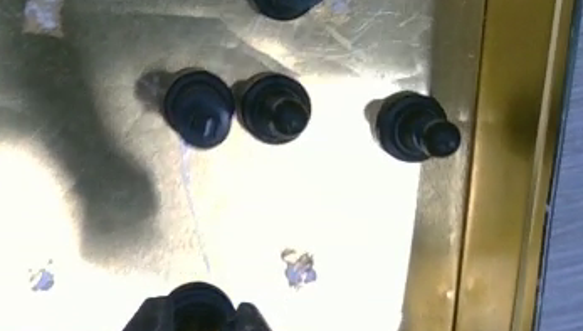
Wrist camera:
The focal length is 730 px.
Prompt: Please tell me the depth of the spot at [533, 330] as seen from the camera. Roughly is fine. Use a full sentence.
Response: The distance between the lens and the spot at [533, 330] is 0.18 m.

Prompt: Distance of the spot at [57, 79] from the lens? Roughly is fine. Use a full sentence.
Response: By my estimate, the spot at [57, 79] is 0.20 m from the camera.

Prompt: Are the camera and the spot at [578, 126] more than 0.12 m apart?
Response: yes

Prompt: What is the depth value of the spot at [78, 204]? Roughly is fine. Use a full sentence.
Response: Seen from the camera, the spot at [78, 204] lies at a depth of 0.21 m.

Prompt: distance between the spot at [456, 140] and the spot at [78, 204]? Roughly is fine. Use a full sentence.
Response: The spot at [456, 140] and the spot at [78, 204] sit about 0.11 m from each other.

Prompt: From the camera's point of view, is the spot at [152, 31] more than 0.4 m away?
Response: no

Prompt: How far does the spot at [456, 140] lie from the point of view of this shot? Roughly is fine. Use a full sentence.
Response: The distance between the camera and the spot at [456, 140] comes out to 0.19 m.

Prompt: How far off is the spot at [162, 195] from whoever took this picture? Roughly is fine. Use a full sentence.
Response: Relative to the camera, the spot at [162, 195] sits at a depth of 0.21 m.

